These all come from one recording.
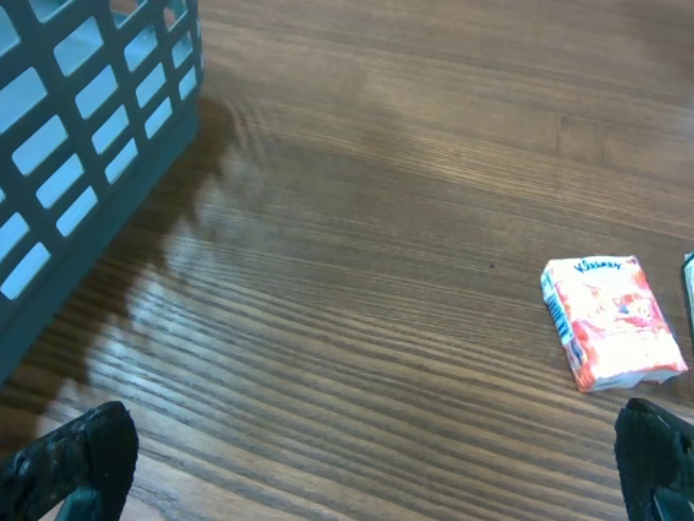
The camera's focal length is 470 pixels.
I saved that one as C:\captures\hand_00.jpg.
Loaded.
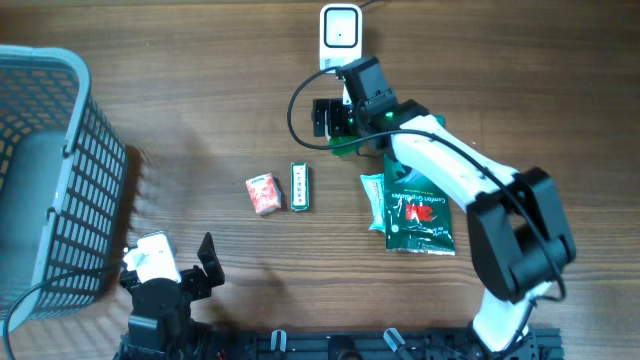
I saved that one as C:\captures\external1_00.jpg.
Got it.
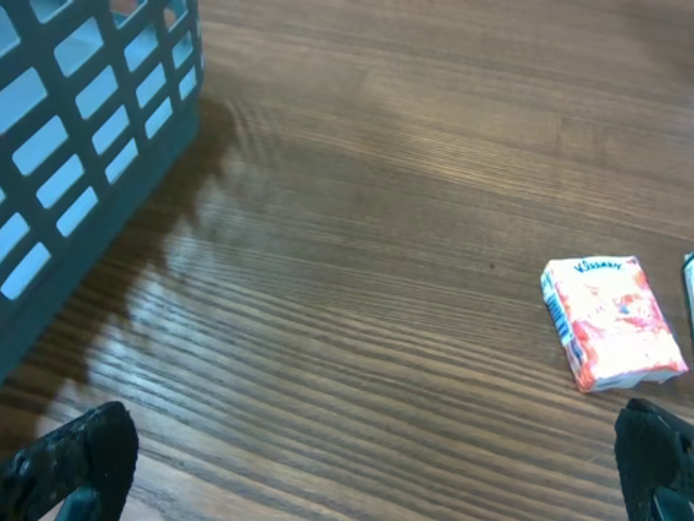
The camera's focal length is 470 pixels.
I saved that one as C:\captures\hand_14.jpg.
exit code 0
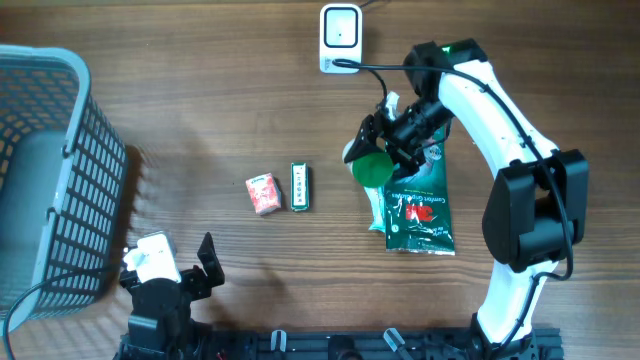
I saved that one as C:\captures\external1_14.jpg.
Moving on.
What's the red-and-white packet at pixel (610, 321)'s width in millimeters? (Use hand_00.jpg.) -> 54
